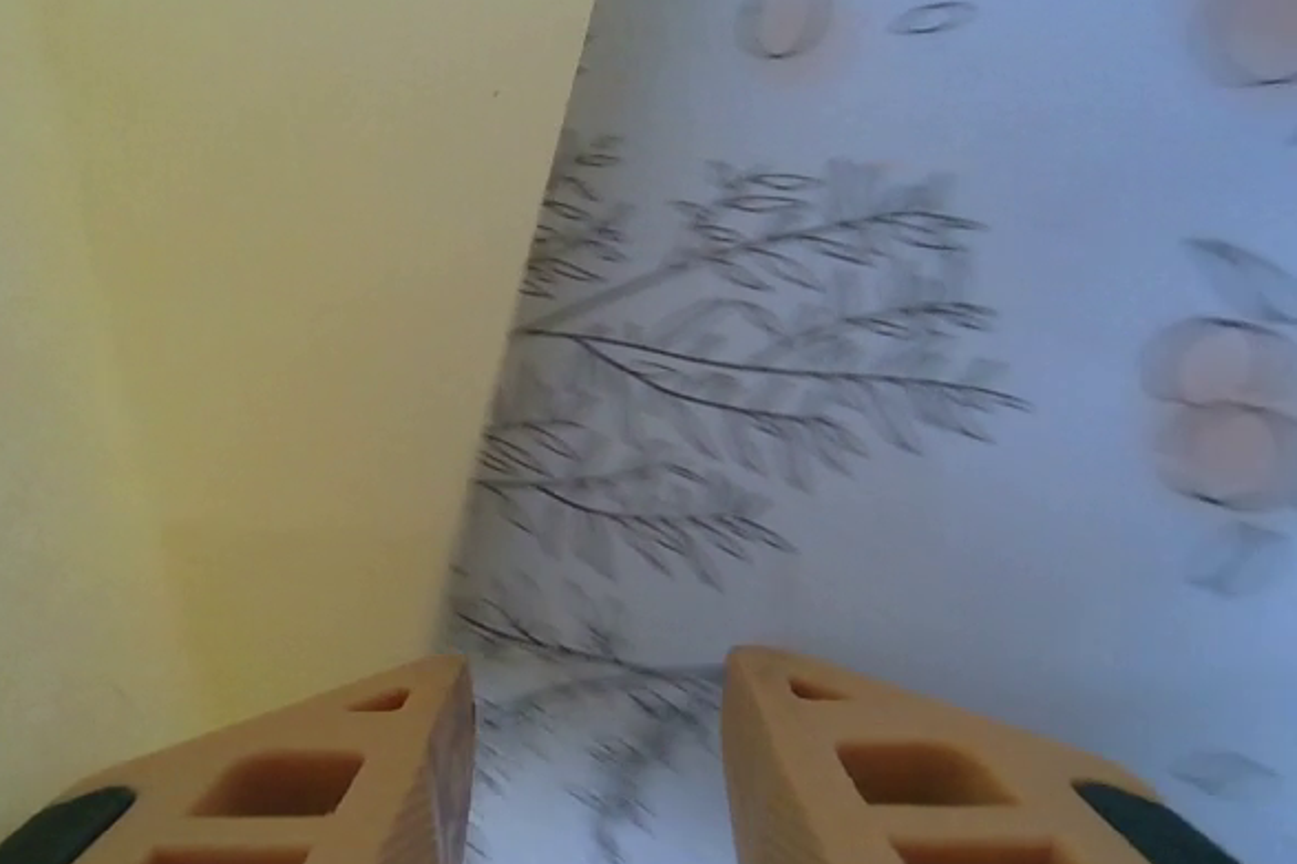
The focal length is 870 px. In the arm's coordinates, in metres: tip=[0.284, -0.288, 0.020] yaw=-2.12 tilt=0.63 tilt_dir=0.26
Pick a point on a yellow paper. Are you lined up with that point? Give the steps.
Yellow paper: at (215, 239)
Where the gripper would land if lowered straight down: (644, 660)
Gap right in the picture ≈ -0.054 m
Gap up in the picture ≈ 0.052 m
Picture right, in the arm's axes = (cos(yaw), sin(yaw)) = (cos(-2.12), sin(-2.12)) = (-0.522, -0.853)
Picture up, in the arm's axes = (-sin(yaw), cos(yaw)) = (0.853, -0.522)
Move = gap right × picture right + gap up × picture up = -0.054 × (-0.522, -0.853) + 0.052 × (0.853, -0.522) = (0.073, 0.019) m
New position = tip + move = (0.284, -0.288) + (0.073, 0.019) = (0.357, -0.269) m
Distance to move = √(0.073² + 0.019²) = 0.075 m
Lined up (within 0.02 m)? 0.075 ≥ 0.02, so no
